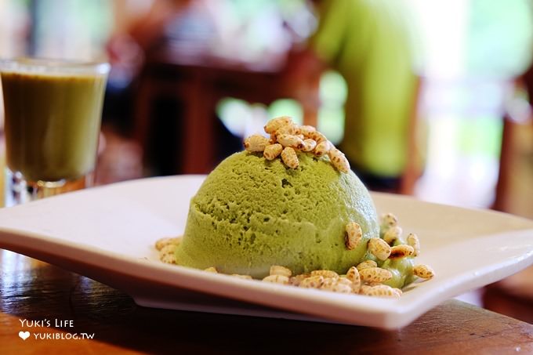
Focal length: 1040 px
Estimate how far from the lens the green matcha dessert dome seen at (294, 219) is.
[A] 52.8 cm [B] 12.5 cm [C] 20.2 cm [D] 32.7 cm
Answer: [D] 32.7 cm
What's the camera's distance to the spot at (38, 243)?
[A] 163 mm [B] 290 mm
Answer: [B] 290 mm
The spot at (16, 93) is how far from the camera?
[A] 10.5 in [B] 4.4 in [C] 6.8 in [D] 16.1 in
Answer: [D] 16.1 in
